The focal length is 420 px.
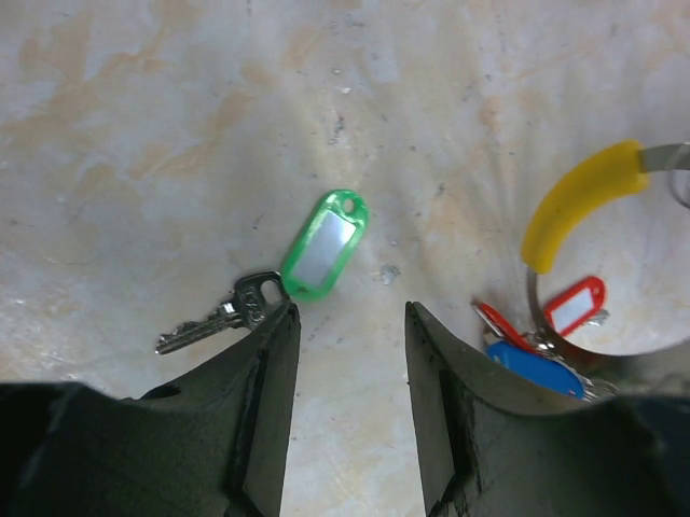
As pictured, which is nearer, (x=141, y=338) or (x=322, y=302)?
(x=141, y=338)

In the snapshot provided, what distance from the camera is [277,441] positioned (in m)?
0.113

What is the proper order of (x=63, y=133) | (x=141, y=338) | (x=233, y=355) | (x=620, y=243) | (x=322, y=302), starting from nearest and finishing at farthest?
1. (x=233, y=355)
2. (x=63, y=133)
3. (x=141, y=338)
4. (x=322, y=302)
5. (x=620, y=243)

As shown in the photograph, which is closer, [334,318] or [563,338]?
[334,318]

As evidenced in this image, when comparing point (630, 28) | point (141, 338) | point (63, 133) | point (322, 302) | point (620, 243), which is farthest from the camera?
point (620, 243)

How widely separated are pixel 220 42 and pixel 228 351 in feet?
0.346

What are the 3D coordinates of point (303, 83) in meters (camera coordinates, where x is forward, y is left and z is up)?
(0.155, 0.017, 0.065)

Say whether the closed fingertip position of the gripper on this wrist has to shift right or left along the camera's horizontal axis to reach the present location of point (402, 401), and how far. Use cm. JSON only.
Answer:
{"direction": "right", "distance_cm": 2.4}

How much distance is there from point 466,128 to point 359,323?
9.7cm

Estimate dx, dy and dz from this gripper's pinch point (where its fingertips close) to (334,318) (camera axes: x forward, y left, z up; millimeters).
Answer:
(31, 8, -6)

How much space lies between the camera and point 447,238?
19.3cm

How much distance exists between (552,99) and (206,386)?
0.198 m

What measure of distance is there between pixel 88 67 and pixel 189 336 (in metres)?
0.096

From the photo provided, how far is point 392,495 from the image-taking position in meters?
0.214

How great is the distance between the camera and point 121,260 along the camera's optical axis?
0.145 meters

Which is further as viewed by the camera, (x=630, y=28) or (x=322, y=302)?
(x=630, y=28)

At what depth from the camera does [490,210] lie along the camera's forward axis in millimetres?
198

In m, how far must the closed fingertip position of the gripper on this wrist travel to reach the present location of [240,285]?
0.045

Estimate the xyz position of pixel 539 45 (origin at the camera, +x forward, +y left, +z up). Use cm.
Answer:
(18.9, -8.6, 9.7)

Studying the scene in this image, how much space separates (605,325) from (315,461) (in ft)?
0.602

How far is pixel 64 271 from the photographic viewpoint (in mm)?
139

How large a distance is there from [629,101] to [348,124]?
6.17 inches

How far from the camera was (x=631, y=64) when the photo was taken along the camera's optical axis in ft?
0.693

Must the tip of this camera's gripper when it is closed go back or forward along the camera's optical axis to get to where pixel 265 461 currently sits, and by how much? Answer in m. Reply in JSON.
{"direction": "back", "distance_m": 0.051}

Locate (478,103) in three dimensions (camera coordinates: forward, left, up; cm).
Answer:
(18.4, -5.6, 6.8)

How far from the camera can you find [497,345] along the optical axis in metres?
0.203

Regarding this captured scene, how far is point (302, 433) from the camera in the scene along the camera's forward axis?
0.186 metres
